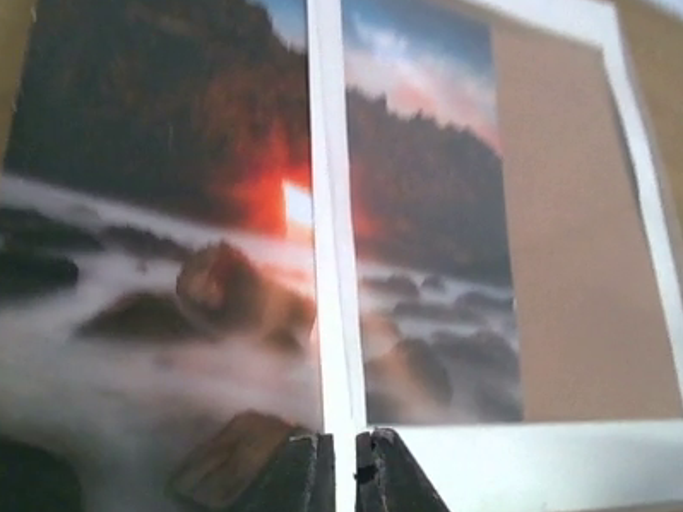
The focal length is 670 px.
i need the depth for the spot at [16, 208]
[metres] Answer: ~0.270 metres.
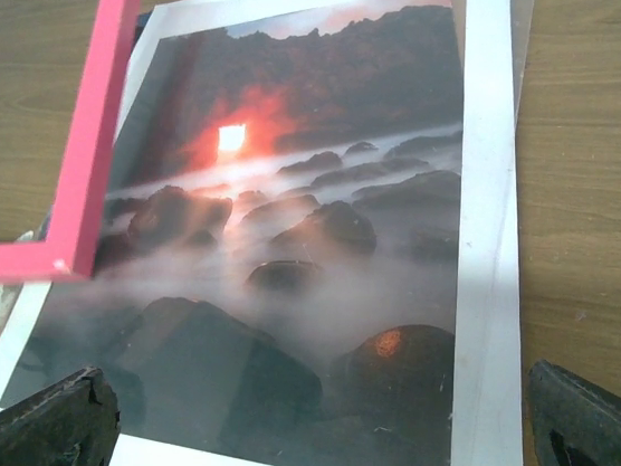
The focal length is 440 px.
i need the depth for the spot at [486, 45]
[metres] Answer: ~0.253 metres.
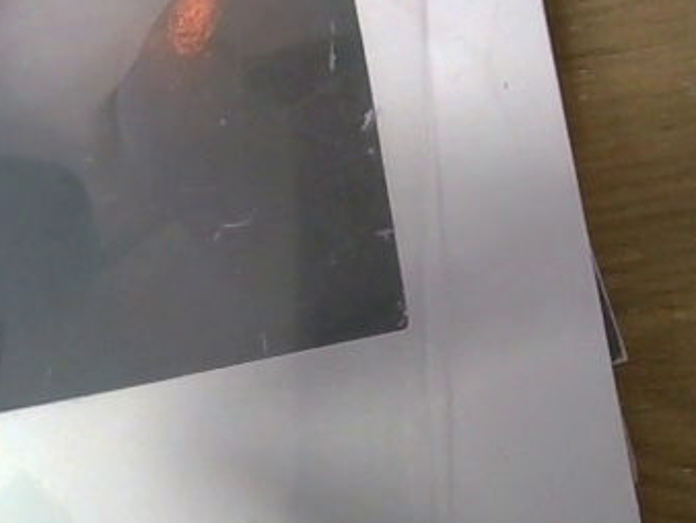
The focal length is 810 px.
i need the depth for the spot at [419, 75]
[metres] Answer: ~0.116 metres.
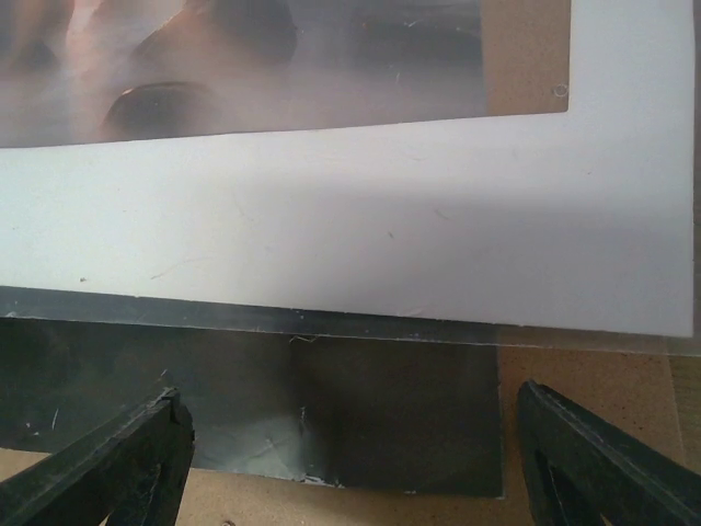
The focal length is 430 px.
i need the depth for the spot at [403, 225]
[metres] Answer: ~0.106 metres.
